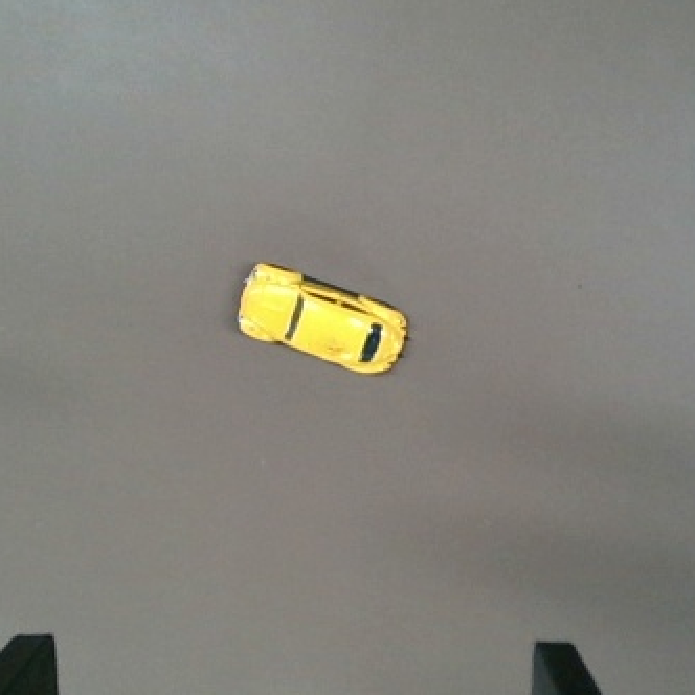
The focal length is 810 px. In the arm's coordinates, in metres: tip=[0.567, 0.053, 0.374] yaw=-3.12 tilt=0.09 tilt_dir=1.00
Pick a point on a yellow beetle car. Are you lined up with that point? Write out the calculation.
Yellow beetle car: at (352, 329)
Going straight down, the gripper lands at: (359, 354)
Gap right in the picture ≈ -0.004 m
Gap up in the picture ≈ 0.016 m
Picture right, in the arm's axes = (cos(yaw), sin(yaw)) = (cos(-3.12), sin(-3.12)) = (-1.000, -0.022)
Picture up, in the arm's axes = (-sin(yaw), cos(yaw)) = (0.022, -1.000)
Move = gap right × picture right + gap up × picture up = -0.004 × (-1.000, -0.022) + 0.016 × (0.022, -1.000) = (0.004, -0.016) m
Target = tip + move = (0.567, 0.053) + (0.004, -0.016) = (0.571, 0.037) m
Distance to move = √(0.004² + (-0.016)²) = 0.016 m
Lined up (within 0.02 m)? 0.016 < 0.02, so yes
